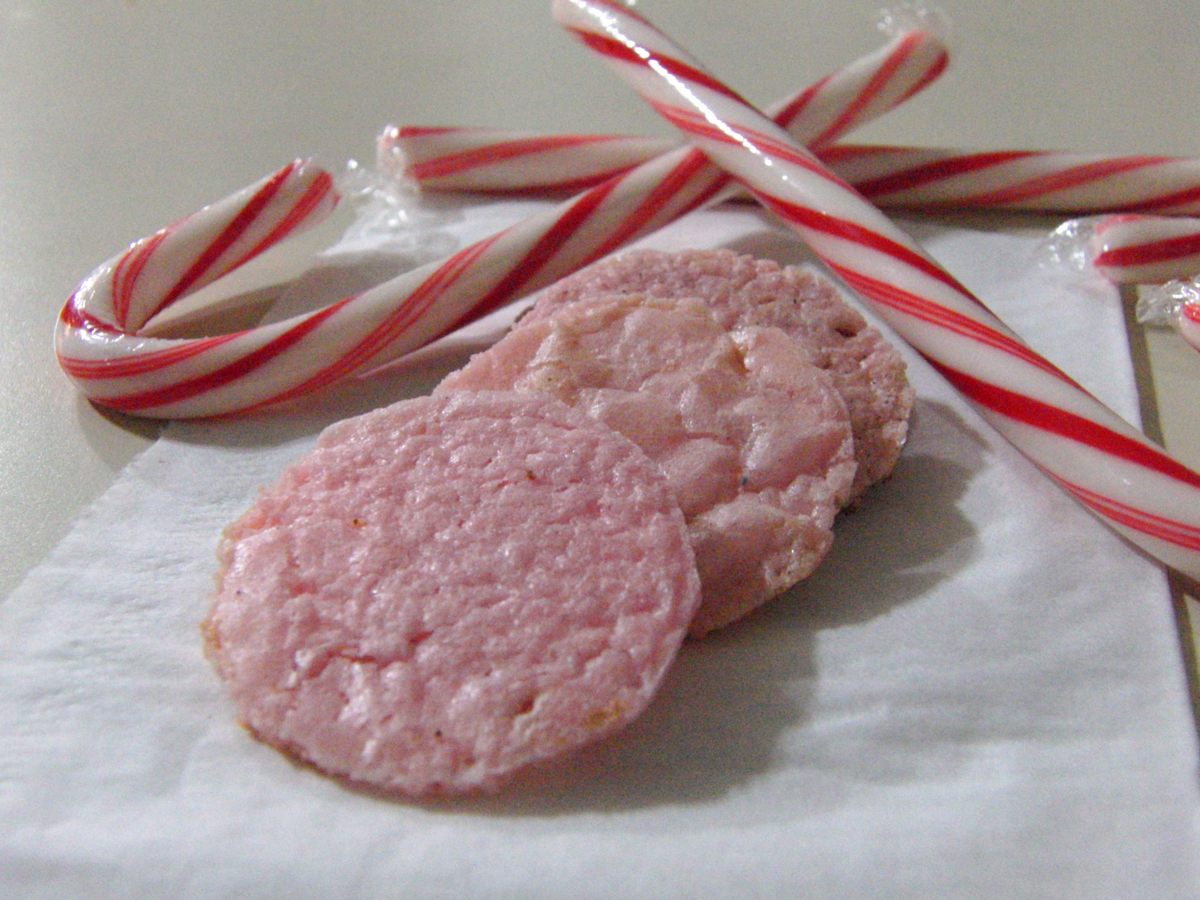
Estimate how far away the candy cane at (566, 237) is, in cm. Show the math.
Endpoints: (139, 416), (925, 29)
True span ~ 12.0 cm
Apparent span = sqrt((925 - 139)**2 + (416 - 29)**2) = 876 px
Focal length ~ 1560 px
Distance from the camera = focal length * true span / apparent span = 1560 * 12.0 / 876 = 21.4 cm
